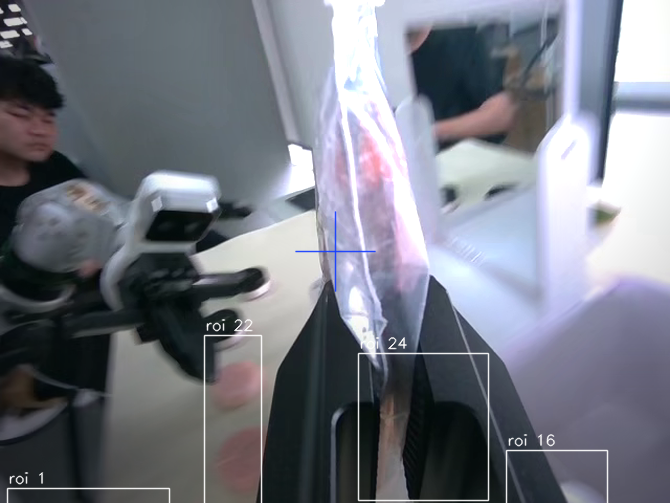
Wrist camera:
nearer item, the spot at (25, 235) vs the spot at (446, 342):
spot at (446, 342)
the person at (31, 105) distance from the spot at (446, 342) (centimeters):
112.4
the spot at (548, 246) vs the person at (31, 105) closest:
spot at (548, 246)
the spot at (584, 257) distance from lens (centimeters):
25.8
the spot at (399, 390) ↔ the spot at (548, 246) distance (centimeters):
21.1
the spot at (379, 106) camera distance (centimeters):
7.6
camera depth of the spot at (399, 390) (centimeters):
6.5
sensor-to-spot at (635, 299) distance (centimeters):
27.4
